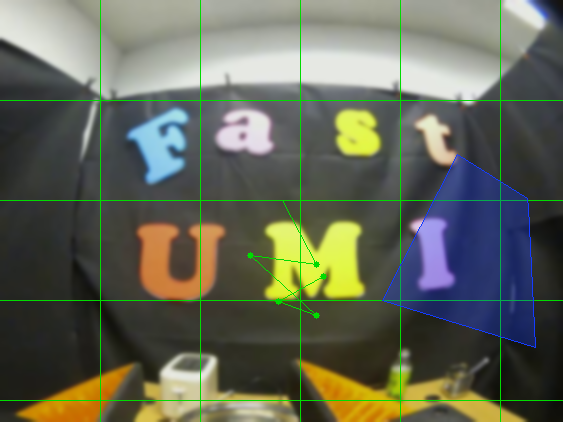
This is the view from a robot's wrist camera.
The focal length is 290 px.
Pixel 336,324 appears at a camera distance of 94.0 centimeters.
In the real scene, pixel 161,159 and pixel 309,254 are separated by 70.5 centimeters, point to point.
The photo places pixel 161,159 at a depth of 106.0 centimeters.
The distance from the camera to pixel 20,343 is 53.5 centimeters.
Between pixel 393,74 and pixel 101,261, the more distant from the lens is pixel 393,74.
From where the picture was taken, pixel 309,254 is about 99.9 centimeters away.
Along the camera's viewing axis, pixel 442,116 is 113.8 centimeters out.
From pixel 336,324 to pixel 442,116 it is 112.7 centimeters.
